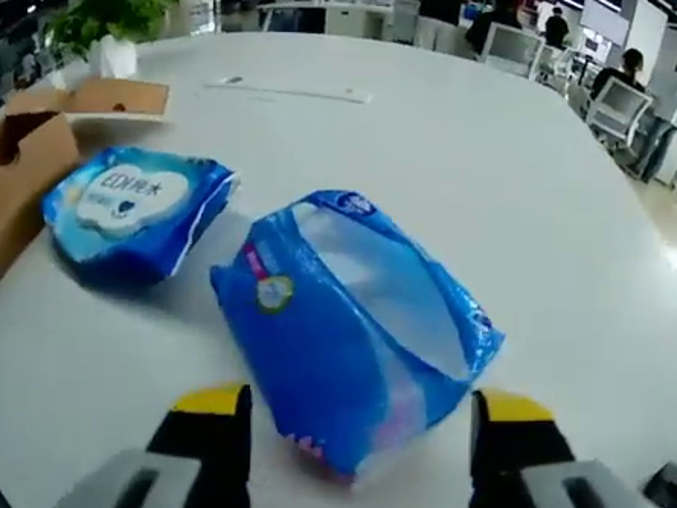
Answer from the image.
Need to know if the spot at (124, 379) is further from the camera than the spot at (346, 177). No
Find the depth of the spot at (468, 2). Its depth is about 192.7 centimetres.
Determine whether the spot at (234, 127) or the spot at (385, 37) is closer to the camera. The spot at (234, 127) is closest.
Where along the depth axis is the spot at (563, 316), counting from the camera? I'd say 18.5 centimetres.
Give me the depth of the spot at (548, 99). The spot at (548, 99) sits about 60.4 centimetres away.
